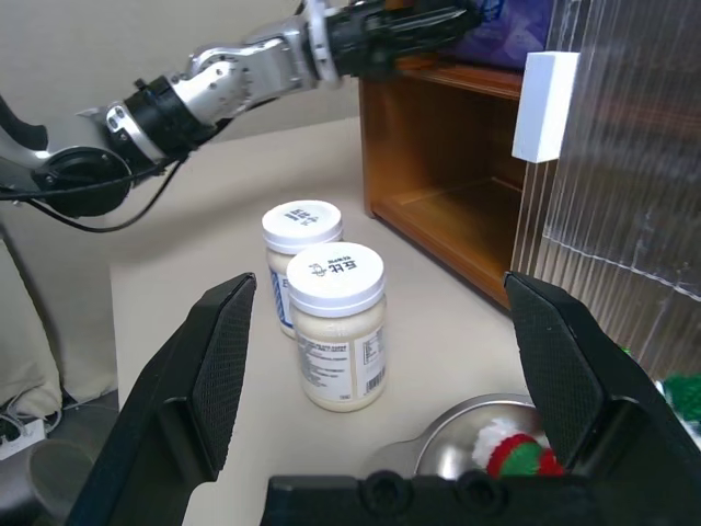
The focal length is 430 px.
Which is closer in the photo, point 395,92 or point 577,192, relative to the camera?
point 577,192

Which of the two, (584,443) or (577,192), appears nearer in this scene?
(584,443)

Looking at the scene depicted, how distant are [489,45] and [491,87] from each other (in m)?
0.052

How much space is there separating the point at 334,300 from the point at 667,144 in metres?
0.163

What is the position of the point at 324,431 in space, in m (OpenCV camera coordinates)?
(-0.011, 0.095, 0.243)

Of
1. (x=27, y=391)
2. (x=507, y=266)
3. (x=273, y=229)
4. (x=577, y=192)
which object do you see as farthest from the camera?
(x=27, y=391)

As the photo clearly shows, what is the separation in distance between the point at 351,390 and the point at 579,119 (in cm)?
18.5

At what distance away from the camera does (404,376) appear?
271mm

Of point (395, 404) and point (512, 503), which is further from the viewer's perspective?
point (395, 404)

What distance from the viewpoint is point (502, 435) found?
0.645ft

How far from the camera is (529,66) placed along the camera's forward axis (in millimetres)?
214

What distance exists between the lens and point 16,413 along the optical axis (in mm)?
963

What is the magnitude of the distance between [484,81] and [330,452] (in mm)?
244

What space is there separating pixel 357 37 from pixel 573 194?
19.6cm

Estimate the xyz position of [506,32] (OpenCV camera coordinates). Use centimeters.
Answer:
(10.9, -15.6, 28.8)

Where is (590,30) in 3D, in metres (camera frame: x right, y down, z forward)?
(0.114, -0.108, 0.197)

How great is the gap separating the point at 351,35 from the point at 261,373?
25.3 cm

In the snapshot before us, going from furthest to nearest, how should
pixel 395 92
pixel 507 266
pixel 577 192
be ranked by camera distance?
pixel 395 92 → pixel 507 266 → pixel 577 192

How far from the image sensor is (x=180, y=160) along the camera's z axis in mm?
374

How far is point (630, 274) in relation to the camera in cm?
21.3

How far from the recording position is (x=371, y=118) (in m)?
0.380

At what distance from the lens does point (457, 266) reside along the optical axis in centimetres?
33.6

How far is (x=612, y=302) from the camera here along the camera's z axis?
0.225 m
